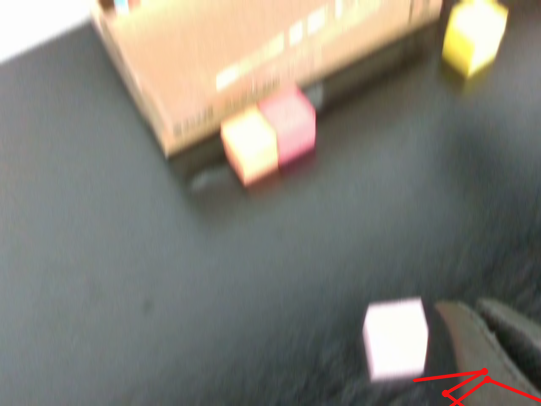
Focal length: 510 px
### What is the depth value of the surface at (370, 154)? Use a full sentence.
Measured from the camera, the surface at (370, 154) is 46 centimetres away.

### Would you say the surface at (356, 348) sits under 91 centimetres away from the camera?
Yes.

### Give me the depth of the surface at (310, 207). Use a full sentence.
From where the picture was taken, the surface at (310, 207) is about 44 centimetres away.

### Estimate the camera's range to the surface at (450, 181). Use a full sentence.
Judging by eye, the surface at (450, 181) is 44 centimetres from the camera.

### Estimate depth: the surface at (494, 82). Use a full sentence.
In this image, the depth of the surface at (494, 82) is roughly 48 centimetres.

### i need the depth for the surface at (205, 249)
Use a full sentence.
The estimated depth of the surface at (205, 249) from the camera is 43 centimetres.

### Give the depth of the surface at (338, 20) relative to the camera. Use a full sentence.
From the viewpoint of this photo, the surface at (338, 20) is 45 centimetres away.

